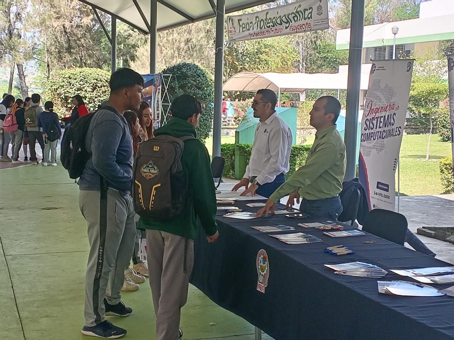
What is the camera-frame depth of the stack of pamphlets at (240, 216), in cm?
349.0
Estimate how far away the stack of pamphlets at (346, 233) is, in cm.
302.5
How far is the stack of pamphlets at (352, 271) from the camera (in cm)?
231.6
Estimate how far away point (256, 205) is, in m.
3.95
